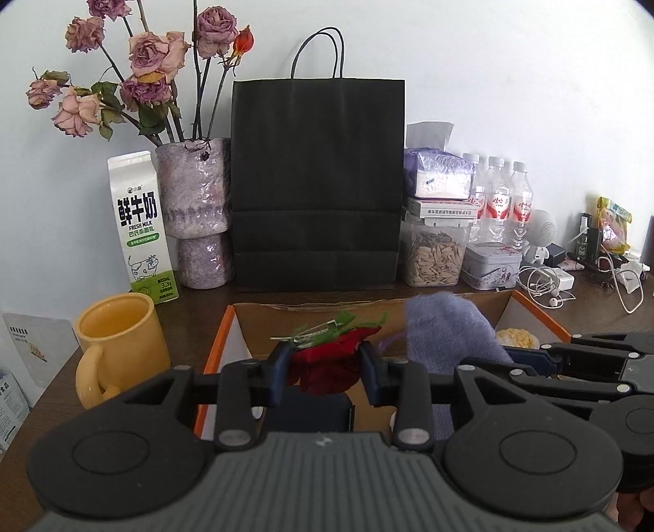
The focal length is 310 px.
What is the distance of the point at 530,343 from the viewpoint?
0.24 m

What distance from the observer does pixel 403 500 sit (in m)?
0.04

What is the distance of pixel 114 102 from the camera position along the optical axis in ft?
1.08

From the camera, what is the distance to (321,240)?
454mm

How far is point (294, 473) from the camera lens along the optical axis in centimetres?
4.8

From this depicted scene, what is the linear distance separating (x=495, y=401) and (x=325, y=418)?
156mm

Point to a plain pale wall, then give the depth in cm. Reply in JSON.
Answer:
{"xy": [510, 82], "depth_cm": 45.2}

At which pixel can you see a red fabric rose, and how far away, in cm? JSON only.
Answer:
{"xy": [334, 360], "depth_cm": 13.4}

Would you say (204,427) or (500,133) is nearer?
(204,427)

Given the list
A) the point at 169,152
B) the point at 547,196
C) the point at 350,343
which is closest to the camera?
the point at 350,343

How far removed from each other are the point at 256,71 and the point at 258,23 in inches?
3.98

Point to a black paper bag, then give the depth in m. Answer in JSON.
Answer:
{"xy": [316, 184], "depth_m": 0.425}

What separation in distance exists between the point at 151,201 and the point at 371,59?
1.425 ft

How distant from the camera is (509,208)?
51.5 cm

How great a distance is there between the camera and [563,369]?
0.13 m

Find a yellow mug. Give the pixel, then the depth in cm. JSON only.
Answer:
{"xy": [121, 340], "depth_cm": 22.7}

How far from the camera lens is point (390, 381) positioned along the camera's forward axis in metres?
0.10

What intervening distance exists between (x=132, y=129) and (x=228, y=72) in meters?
0.22

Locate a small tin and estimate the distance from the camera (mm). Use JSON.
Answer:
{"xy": [492, 266], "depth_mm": 459}

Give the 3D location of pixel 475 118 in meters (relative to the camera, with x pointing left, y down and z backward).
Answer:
(-0.292, -0.300, -0.485)

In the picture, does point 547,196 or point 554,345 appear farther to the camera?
point 547,196

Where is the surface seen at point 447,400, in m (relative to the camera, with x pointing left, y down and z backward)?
(-0.042, 0.043, -0.091)

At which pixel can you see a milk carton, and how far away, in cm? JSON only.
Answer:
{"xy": [141, 225], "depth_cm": 37.4}
